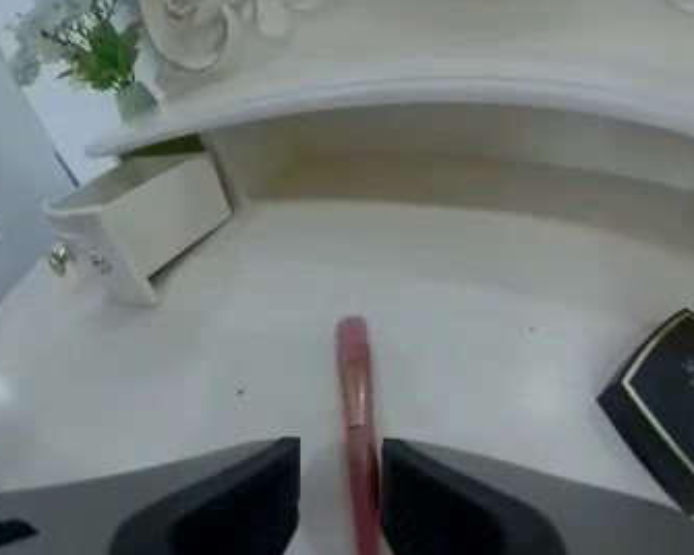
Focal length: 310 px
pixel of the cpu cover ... No cpu cover visible.
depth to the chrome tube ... Not in frame.
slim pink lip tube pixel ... (353, 369)
